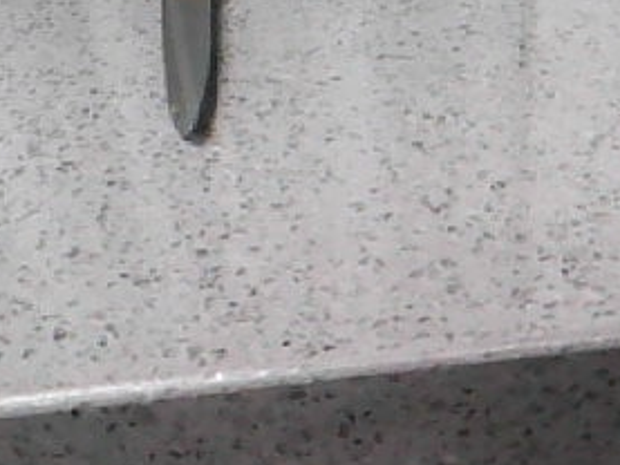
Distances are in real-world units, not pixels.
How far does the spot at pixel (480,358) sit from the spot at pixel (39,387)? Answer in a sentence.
That's roughly 8.0 centimeters.
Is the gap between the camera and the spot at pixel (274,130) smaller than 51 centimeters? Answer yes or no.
Yes.
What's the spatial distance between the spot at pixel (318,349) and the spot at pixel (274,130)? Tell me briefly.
8.3 centimeters
